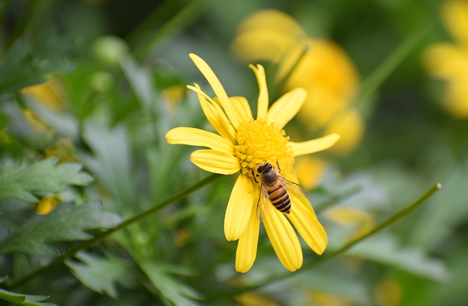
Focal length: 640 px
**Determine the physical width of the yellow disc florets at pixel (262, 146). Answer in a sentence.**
It's about 1.3 centimetres across.

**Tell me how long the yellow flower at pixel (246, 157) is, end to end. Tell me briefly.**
Probably 5.1 centimetres.

